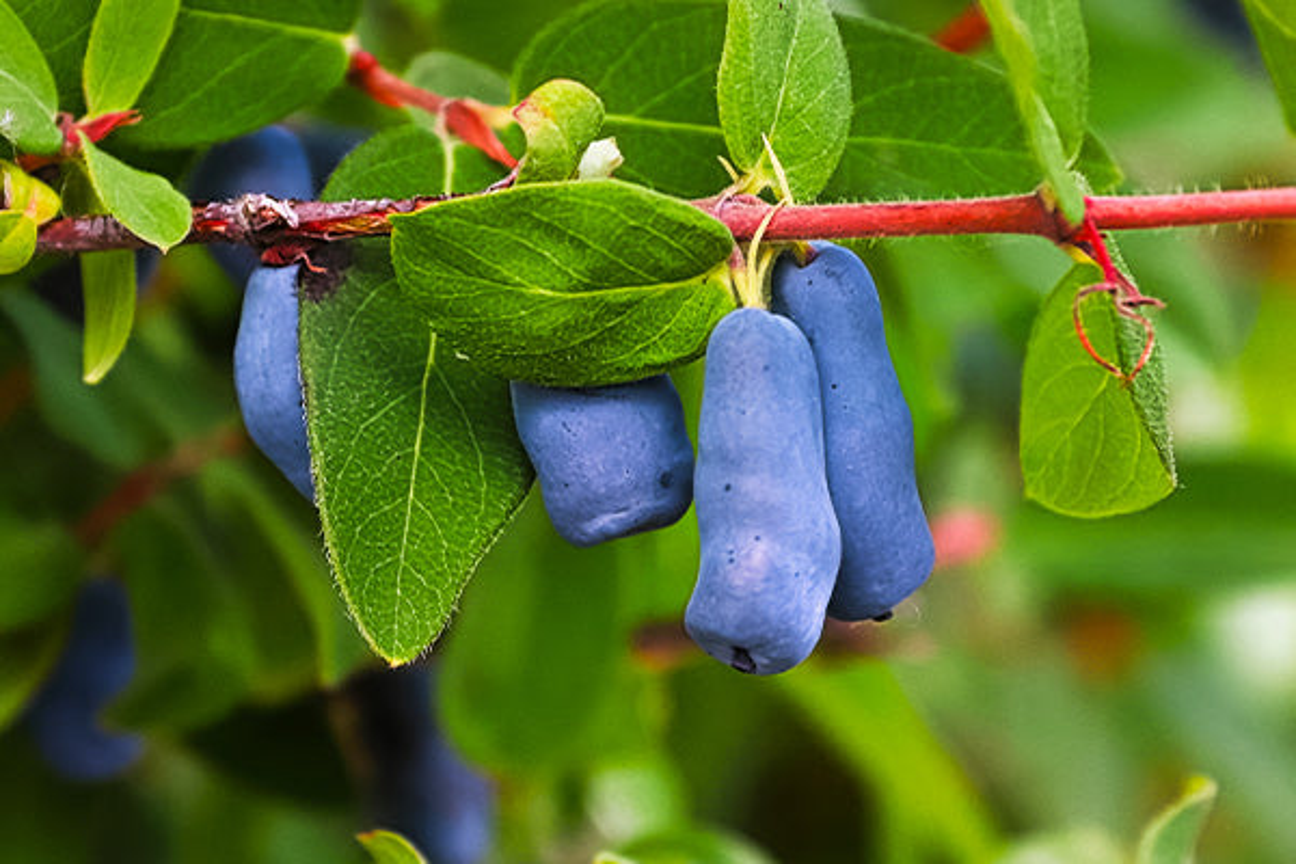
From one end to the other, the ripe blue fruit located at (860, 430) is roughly 0.02 m.
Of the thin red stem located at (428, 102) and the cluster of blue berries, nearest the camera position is the cluster of blue berries.
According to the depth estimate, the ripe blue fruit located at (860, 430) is 0.15 m from the camera.
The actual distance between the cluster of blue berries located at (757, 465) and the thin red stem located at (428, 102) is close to 0.05 m.
